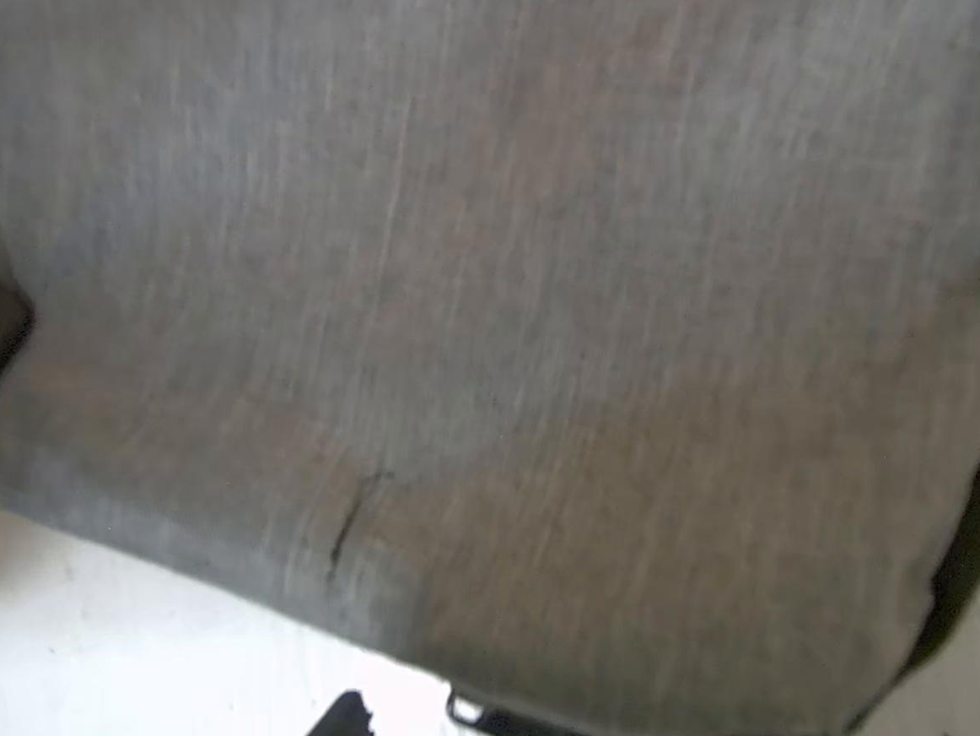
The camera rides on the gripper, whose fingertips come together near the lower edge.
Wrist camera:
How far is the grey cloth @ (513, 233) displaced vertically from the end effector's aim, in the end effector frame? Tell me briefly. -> About 2.7 in up.
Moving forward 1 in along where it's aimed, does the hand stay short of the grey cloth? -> yes
